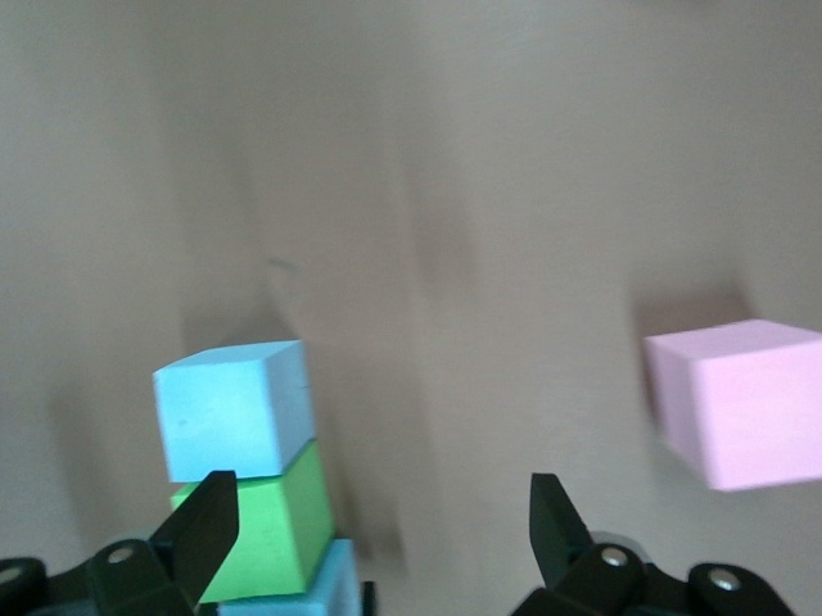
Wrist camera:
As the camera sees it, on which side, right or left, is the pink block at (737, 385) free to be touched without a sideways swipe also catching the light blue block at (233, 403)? right
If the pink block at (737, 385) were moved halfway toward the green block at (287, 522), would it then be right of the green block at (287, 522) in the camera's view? yes
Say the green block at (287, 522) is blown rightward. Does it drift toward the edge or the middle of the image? the middle
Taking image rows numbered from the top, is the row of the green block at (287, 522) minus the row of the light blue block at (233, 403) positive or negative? positive
